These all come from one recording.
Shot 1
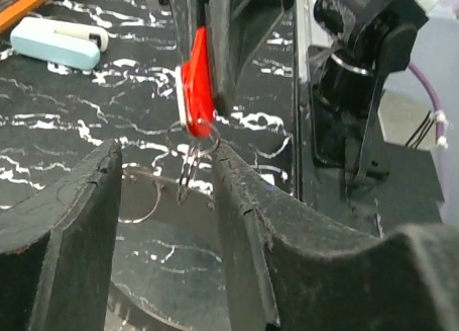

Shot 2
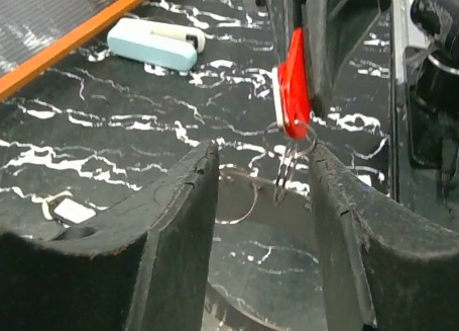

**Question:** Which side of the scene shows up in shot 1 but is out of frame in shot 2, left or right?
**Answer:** Right.

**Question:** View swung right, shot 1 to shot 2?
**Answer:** No.

